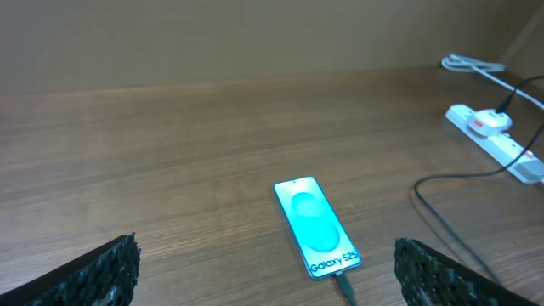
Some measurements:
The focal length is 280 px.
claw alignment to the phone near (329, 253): 7.1 cm to the right, then 19.1 cm down
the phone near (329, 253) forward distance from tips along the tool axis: 18.3 cm
